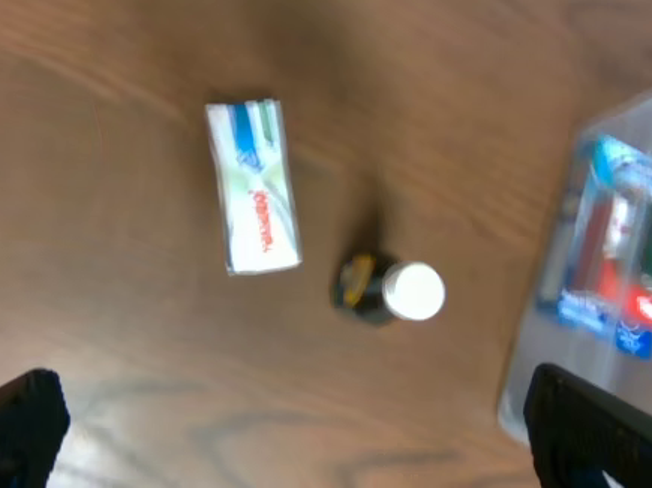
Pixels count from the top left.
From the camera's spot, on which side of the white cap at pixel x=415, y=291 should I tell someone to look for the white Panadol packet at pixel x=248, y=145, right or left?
Left
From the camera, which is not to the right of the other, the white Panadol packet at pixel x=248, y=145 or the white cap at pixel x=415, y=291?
The white Panadol packet
